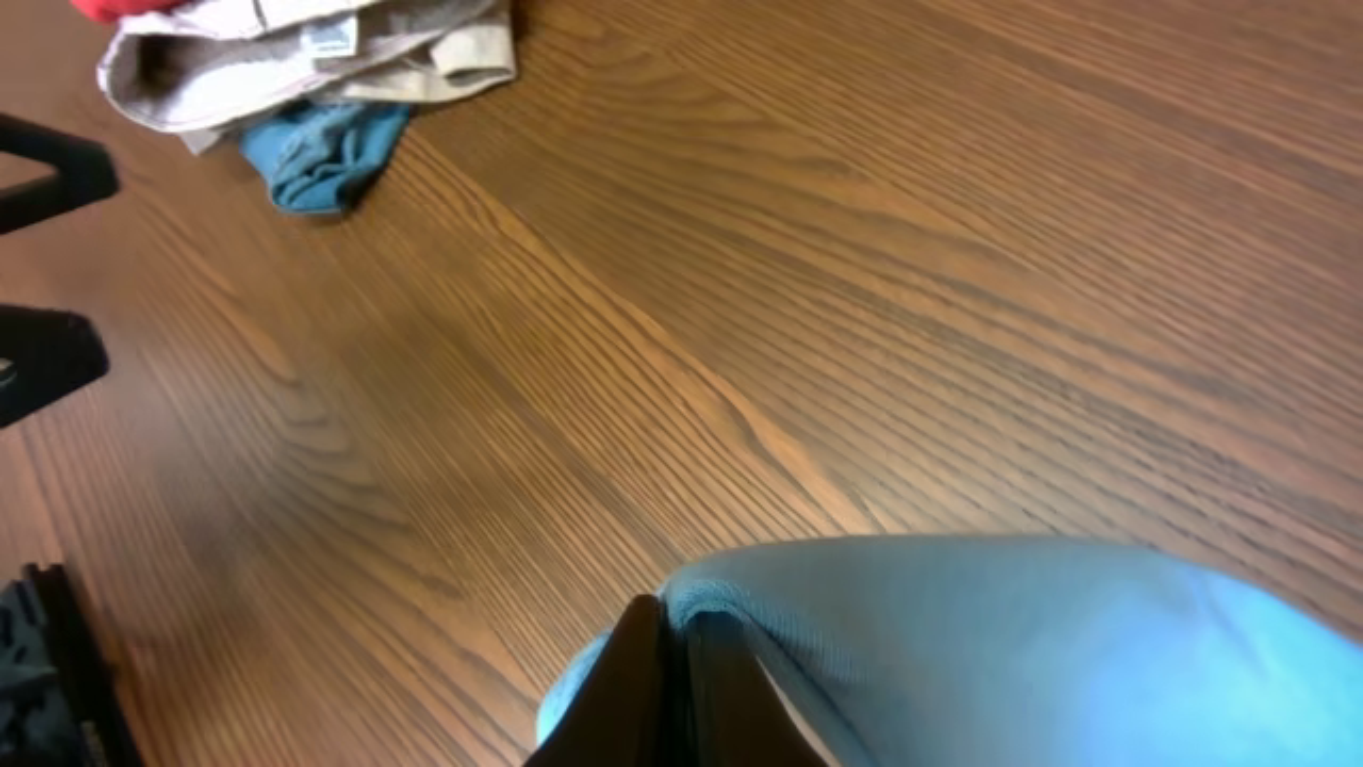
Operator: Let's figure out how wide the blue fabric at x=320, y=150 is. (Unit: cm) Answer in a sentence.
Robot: The breadth of the blue fabric at x=320, y=150 is about 9.2 cm.
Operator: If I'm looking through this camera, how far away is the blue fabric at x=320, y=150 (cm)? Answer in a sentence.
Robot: From where the picture was taken, the blue fabric at x=320, y=150 is about 43.0 cm away.
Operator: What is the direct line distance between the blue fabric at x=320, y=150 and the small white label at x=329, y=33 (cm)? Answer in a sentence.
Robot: The estimated distance from the small white label at x=329, y=33 to the blue fabric at x=320, y=150 is 7.0 cm.
